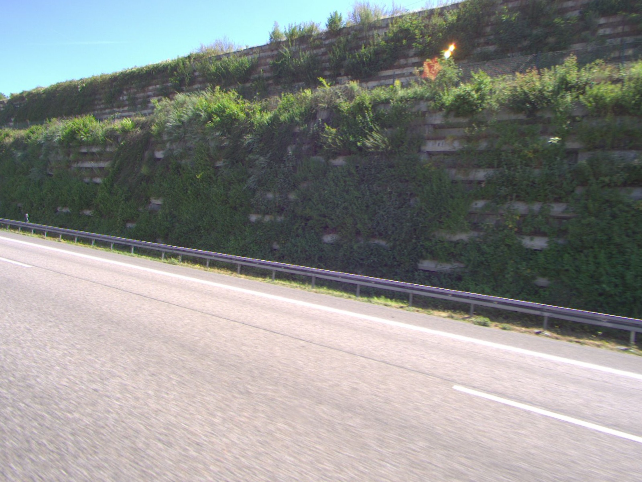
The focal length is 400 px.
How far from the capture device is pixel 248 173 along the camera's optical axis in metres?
22.3

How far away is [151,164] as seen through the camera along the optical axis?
27366mm

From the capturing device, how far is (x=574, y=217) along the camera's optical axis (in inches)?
544

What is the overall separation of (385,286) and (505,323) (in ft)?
12.9

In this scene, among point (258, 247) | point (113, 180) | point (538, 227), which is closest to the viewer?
point (538, 227)

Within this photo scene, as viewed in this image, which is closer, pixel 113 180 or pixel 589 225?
pixel 589 225

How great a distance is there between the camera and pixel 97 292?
875cm

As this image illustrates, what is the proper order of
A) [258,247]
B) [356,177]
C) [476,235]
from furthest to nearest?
1. [258,247]
2. [356,177]
3. [476,235]

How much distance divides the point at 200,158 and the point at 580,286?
67.2 ft

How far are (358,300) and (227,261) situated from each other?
22.3 feet

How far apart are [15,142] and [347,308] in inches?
1725

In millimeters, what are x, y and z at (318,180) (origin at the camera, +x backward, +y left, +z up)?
(-19564, 131, 2875)

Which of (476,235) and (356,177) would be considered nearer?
(476,235)

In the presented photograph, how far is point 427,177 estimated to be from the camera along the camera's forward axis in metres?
16.7

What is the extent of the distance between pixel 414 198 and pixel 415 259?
8.63 ft

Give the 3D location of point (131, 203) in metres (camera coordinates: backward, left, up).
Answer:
(-27.10, 12.83, 2.46)

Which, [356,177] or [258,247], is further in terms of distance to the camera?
[258,247]

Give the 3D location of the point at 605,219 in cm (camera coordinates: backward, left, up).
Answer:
(-1286, -935, 69)

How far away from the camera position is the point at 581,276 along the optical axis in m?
12.7

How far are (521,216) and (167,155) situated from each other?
21.8 meters

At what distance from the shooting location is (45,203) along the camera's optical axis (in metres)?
33.3

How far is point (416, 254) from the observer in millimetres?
16062

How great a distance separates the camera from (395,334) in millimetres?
8142
